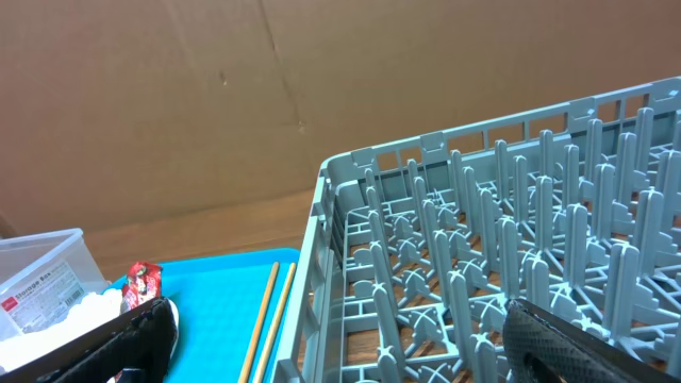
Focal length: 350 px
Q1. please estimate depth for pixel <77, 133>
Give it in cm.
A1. 66.7 cm

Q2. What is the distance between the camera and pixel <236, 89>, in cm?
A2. 58.8 cm

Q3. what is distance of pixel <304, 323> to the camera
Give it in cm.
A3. 23.4 cm

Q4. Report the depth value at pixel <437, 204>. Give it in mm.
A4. 476 mm

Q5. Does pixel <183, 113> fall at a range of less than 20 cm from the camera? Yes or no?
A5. no

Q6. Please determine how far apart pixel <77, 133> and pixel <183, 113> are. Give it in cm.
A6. 23.7 cm

